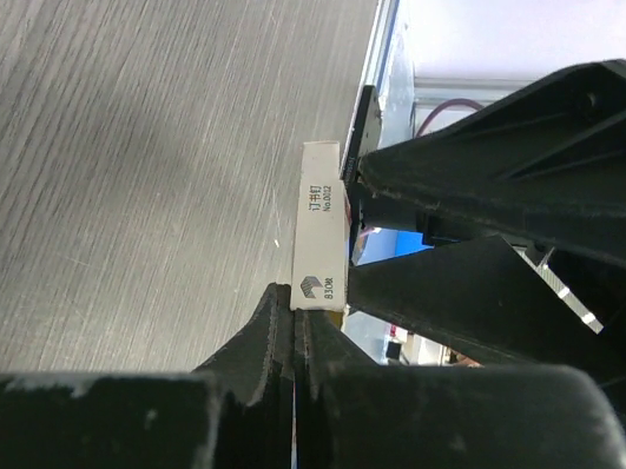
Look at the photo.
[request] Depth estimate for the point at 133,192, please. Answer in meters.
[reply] 0.155 meters.
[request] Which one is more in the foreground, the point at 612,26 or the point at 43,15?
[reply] The point at 43,15.
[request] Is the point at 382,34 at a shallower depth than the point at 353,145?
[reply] Nope.
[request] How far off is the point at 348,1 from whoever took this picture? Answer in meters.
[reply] 0.360 meters.
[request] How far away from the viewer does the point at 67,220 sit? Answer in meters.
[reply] 0.130 meters.
